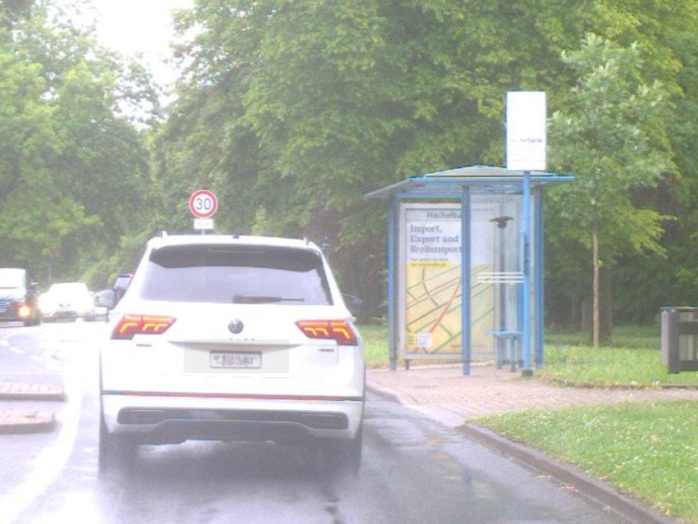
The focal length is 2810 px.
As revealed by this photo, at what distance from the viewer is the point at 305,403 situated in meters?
18.0

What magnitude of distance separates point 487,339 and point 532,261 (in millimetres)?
2818

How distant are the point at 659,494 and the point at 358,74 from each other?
104ft

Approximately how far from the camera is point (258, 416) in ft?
58.7

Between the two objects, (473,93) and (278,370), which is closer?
(278,370)

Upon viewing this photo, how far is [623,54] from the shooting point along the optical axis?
4197 cm

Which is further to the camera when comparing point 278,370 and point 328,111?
point 328,111

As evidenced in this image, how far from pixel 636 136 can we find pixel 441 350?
6.90 m

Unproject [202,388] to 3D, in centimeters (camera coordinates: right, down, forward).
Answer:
(-94, 81, 1804)

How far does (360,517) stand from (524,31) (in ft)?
101

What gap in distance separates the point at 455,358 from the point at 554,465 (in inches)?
615

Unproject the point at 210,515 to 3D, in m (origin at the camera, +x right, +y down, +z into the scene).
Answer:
(-0.89, 1.62, 18.09)

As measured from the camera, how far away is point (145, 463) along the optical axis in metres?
18.4

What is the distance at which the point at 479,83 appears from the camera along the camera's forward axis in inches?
1894

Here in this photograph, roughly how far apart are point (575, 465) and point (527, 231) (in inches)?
667

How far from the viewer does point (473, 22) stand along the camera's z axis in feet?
160

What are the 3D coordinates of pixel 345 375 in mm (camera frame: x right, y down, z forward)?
(-24, 732, 18148)

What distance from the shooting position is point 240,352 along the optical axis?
18.0 meters

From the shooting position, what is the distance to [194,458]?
59.3ft

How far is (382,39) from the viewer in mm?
47141
